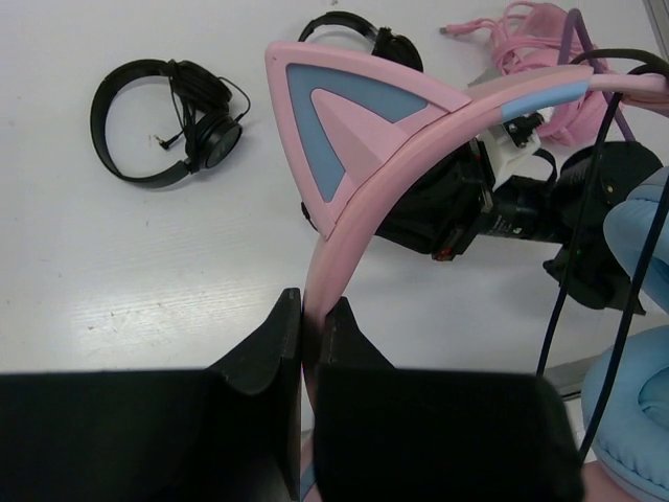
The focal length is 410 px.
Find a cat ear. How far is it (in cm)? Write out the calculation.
Pixel: (349, 107)
Edge pixels: (278, 43), (388, 158)
Span in the image = sqrt((388 - 278)**2 + (158 - 43)**2) = 159 px
Physical span ~ 4.2 cm
Depth = focal length * physical span / span in the image = 410 * 4.2 / 159 = 10.8 cm
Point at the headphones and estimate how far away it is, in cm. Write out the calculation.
Pixel: (212, 136)
Edge pixels: (93, 99), (234, 146)
Span in the image = sqrt((234 - 93)**2 + (146 - 99)**2) = 149 px
Physical span ~ 16.9 cm
Depth = focal length * physical span / span in the image = 410 * 16.9 / 149 = 46.5 cm
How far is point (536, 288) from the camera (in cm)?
54.9
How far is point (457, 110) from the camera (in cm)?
11.2
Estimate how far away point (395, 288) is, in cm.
51.6
